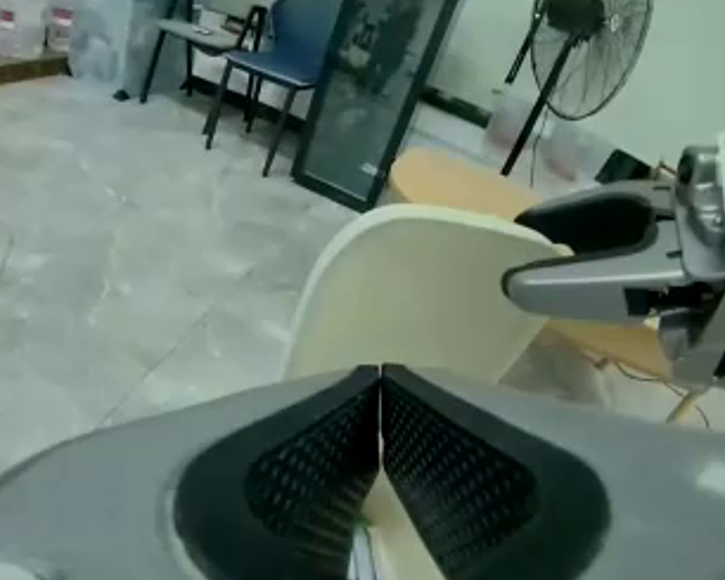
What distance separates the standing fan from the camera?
861mm
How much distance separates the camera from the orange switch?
I don't see the orange switch anywhere in the frame.
